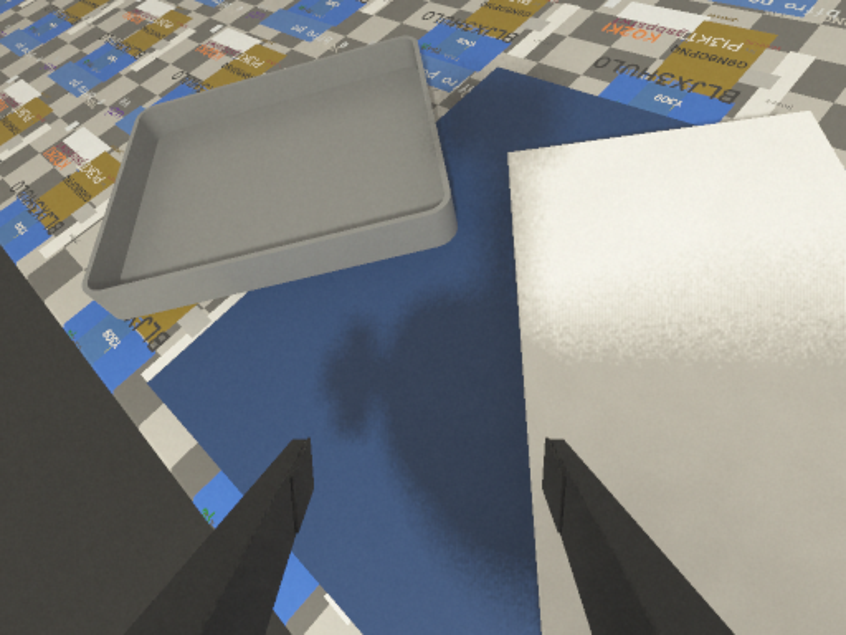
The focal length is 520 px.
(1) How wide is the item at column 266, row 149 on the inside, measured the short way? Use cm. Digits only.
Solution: 16.9
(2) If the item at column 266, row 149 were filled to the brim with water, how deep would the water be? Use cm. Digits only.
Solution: 2.1
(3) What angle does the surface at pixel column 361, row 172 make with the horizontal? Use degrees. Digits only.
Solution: 0
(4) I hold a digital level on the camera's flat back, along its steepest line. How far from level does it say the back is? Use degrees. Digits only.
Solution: 35
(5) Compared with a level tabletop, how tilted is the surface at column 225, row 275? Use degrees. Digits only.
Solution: 90
